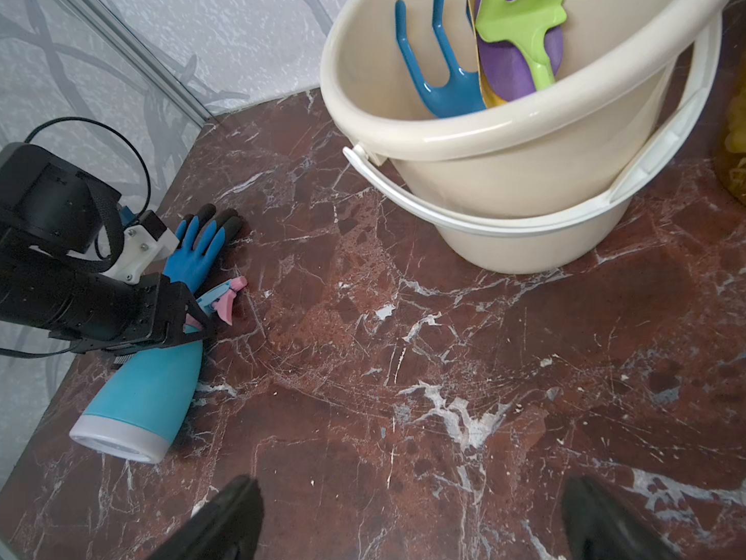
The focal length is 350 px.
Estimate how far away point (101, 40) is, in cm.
61.5
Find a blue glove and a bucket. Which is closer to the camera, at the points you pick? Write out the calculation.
Blue glove: pixel (187, 265), depth ≈ 47.9 cm
Bucket: pixel (542, 156), depth ≈ 17.0 cm
Comparison: 17.0 < 47.9
Closer: bucket
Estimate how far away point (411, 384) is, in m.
0.308
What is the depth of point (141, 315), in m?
0.335
